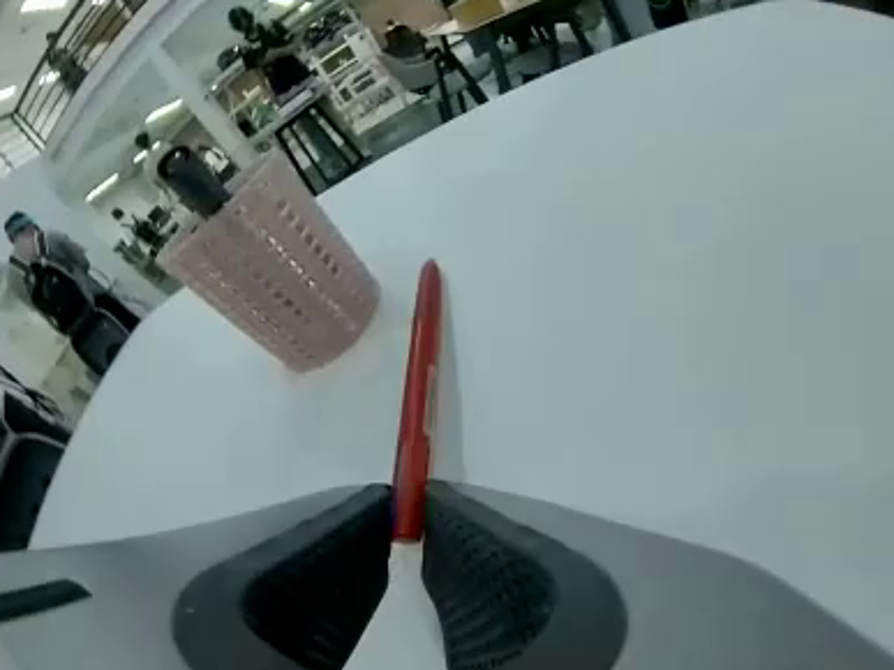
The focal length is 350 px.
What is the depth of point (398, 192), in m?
0.31
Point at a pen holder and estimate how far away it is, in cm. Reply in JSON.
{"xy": [280, 287], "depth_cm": 16.3}
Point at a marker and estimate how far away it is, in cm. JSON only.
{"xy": [416, 384], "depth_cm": 13.9}
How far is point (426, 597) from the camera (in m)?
0.09
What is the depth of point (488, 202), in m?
0.22
